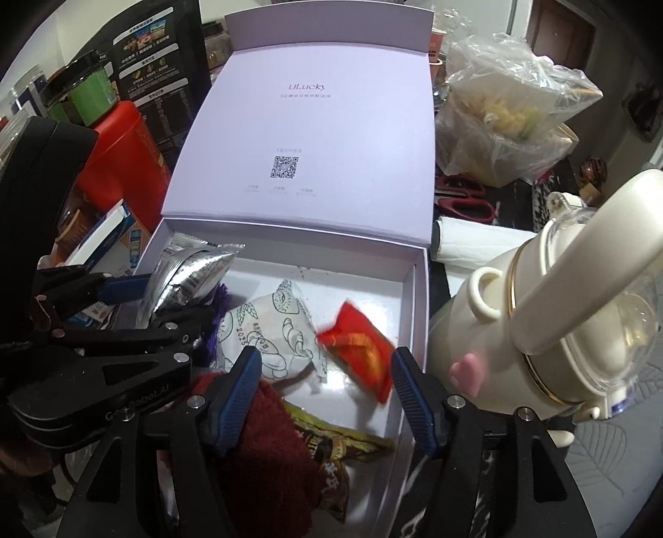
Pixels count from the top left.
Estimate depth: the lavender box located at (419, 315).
about 160 mm
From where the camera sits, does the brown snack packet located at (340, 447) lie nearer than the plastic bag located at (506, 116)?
yes
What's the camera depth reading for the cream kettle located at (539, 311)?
about 57 mm
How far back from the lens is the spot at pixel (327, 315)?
about 203 mm
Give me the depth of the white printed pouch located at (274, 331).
about 154 mm
